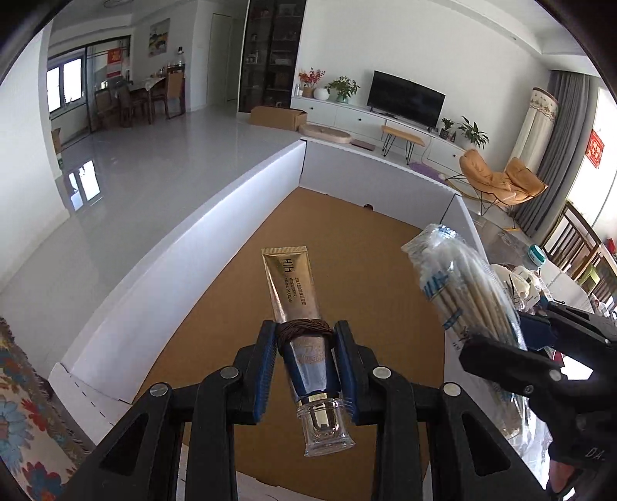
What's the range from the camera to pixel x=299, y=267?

13.5cm.

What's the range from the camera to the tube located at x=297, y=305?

12.2cm.

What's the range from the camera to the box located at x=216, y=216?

23.2cm.

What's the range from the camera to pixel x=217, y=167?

178.5cm.

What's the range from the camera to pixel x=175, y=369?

19.5cm.

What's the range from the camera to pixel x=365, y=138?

249.7cm.

